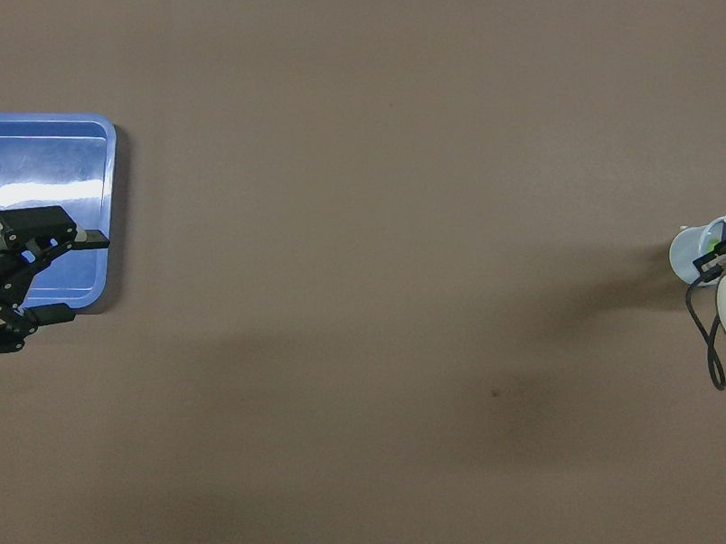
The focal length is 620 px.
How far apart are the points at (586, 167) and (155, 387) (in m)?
0.680
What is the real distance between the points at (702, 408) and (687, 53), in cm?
51.4
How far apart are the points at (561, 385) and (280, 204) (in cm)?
46.6
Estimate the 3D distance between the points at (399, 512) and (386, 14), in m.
0.706
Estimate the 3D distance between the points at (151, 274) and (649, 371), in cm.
70.3
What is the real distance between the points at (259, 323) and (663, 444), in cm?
57.6
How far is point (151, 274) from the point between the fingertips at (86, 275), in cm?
24.8
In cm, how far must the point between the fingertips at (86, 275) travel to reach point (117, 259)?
25.3
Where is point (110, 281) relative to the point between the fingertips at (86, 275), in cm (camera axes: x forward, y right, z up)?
23.9, -8.3, -3.0
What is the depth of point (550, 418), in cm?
84.9
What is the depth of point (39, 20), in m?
0.924
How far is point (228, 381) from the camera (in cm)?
84.9
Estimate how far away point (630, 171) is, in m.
0.896
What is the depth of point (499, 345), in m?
0.860
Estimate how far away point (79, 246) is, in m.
0.571
